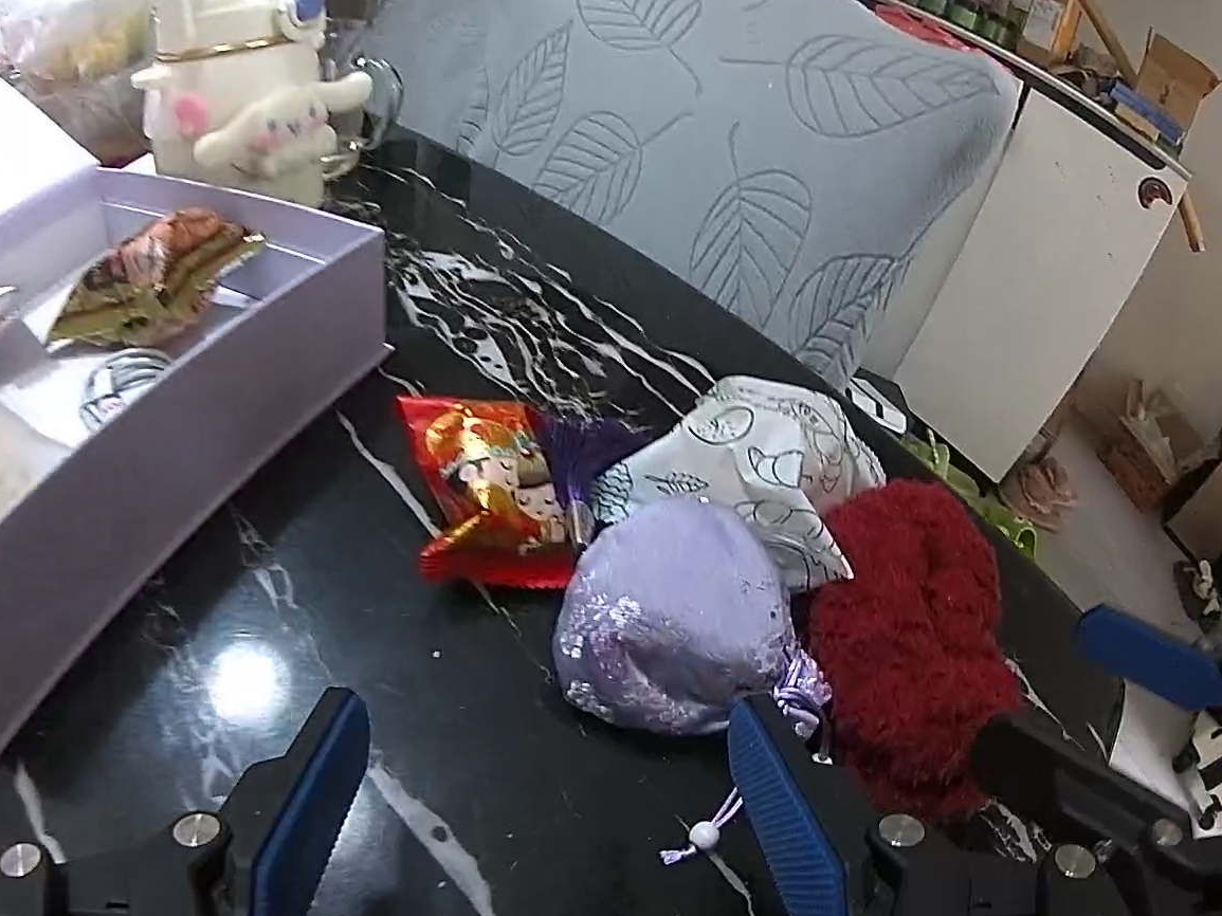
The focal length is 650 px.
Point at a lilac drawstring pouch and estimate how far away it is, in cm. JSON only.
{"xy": [667, 623], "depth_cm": 15.3}
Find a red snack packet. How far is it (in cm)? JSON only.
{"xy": [487, 491], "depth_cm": 18.0}
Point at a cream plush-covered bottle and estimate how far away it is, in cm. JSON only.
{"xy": [238, 89], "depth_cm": 22.4}
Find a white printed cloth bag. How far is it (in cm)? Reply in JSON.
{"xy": [778, 459], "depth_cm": 17.7}
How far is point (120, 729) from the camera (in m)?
0.149
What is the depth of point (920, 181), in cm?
29.9
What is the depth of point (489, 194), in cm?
38.2
